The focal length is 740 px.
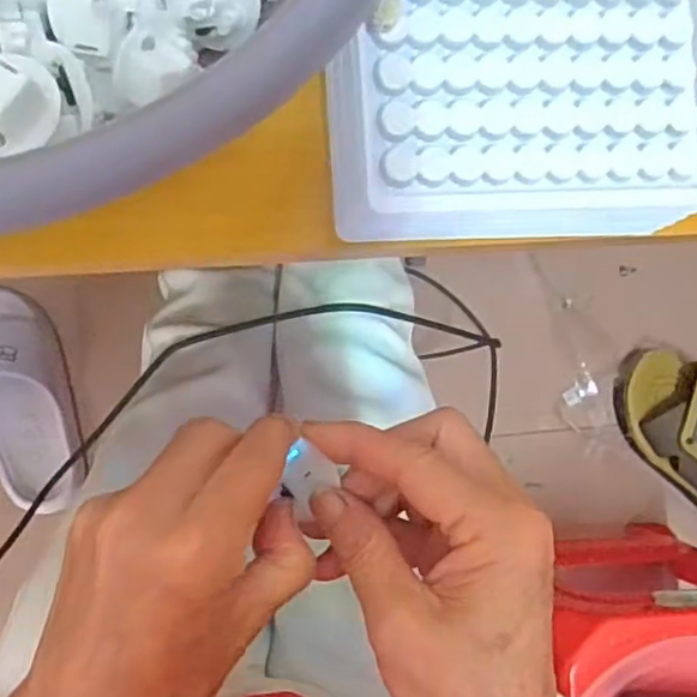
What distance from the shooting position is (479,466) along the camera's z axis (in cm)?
24.7

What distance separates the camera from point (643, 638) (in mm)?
542

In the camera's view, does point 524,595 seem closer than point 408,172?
Yes

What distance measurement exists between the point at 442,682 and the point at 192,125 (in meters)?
0.165

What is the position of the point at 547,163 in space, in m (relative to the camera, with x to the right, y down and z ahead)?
(0.068, -0.062, 0.267)

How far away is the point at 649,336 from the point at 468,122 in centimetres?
67.7

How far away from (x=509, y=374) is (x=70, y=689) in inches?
26.94

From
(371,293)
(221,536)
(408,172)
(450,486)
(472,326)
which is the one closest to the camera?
(221,536)

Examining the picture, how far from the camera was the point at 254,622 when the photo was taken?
0.226 metres

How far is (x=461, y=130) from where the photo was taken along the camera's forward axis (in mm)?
264

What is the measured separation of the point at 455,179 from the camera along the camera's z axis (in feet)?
0.856

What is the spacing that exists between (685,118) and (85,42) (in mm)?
209

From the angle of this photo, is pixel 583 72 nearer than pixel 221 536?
No

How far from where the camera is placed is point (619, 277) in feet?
2.819

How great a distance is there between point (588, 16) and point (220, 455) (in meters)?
0.200

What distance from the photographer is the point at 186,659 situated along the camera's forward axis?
0.201m

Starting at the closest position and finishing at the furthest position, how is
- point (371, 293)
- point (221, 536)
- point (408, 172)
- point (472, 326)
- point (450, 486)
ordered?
point (221, 536) < point (450, 486) < point (408, 172) < point (371, 293) < point (472, 326)

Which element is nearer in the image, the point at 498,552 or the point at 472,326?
the point at 498,552

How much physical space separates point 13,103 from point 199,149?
2.56 inches

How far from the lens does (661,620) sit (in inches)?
21.82

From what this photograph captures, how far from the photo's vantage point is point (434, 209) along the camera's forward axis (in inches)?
10.31

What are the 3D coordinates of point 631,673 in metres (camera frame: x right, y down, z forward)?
(0.208, 0.240, 0.528)

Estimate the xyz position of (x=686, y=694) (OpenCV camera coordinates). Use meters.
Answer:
(0.244, 0.250, 0.518)
